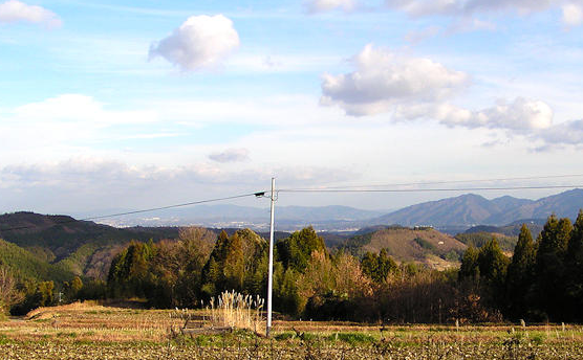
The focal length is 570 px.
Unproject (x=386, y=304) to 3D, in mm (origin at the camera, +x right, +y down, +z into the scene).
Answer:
(5147, 6743, 30792)

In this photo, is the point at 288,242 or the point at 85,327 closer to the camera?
the point at 85,327

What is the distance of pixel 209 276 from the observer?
4544cm

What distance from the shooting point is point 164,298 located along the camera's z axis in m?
48.9

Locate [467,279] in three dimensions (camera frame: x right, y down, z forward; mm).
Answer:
(9990, 5710, 32046)

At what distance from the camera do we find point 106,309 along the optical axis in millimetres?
40399

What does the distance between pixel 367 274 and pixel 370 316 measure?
9706 mm

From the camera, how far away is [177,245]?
180ft

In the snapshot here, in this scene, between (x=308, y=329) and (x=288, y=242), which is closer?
(x=308, y=329)

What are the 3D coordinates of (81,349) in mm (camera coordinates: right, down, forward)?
(-5696, 4611, 15992)

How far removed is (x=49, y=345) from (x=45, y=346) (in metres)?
0.18

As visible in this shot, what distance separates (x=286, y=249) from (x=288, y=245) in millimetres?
366

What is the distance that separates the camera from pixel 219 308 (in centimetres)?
2085

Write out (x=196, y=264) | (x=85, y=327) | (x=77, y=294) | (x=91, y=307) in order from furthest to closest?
(x=77, y=294)
(x=196, y=264)
(x=91, y=307)
(x=85, y=327)

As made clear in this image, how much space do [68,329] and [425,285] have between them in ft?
58.7

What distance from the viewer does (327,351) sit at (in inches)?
535

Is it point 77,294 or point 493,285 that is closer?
point 493,285

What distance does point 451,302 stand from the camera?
94.4ft

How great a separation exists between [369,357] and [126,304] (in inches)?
1657

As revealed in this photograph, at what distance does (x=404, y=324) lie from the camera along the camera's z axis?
79.5ft

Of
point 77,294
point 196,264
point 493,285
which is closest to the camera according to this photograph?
point 493,285

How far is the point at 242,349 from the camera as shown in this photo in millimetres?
14190

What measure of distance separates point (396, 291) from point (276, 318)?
674cm
